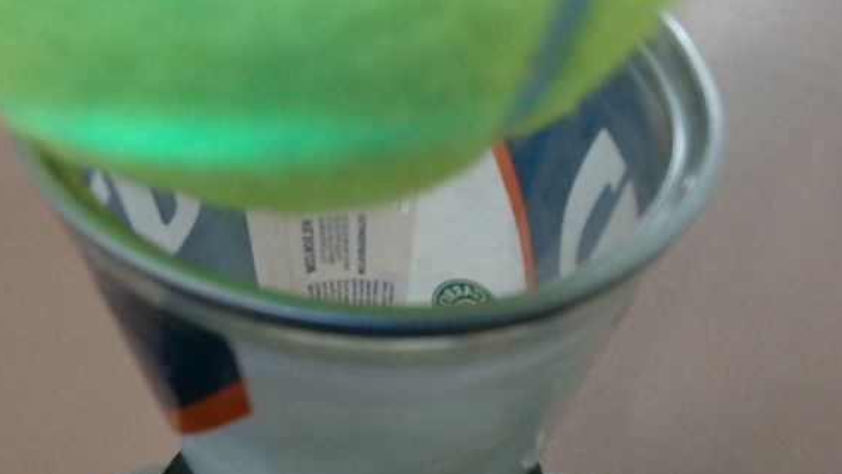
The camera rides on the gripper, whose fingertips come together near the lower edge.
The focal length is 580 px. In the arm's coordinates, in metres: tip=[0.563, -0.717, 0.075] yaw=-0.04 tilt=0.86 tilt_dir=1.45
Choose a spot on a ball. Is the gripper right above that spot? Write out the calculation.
Ball: at (321, 26)
Spot straight below the gripper: (365, 458)
Offset right in the image ≈ -0.012 m
Offset up in the image ≈ 0.027 m
Image right, in the arm's axes = (cos(yaw), sin(yaw)) = (cos(-0.04), sin(-0.04)) = (0.999, -0.040)
Image up, in the arm's axes = (-sin(yaw), cos(yaw)) = (0.040, 0.999)
Move = offset right × image right + offset up × image up = -0.012 × (0.999, -0.040) + 0.027 × (0.040, 0.999) = (-0.011, 0.027) m
New position = tip + move = (0.563, -0.717) + (-0.011, 0.027) = (0.552, -0.690) m
Distance to move = √((-0.011)² + 0.027²) = 0.029 m
Lined up (within 0.02 m)? 0.029 ≥ 0.02, so no
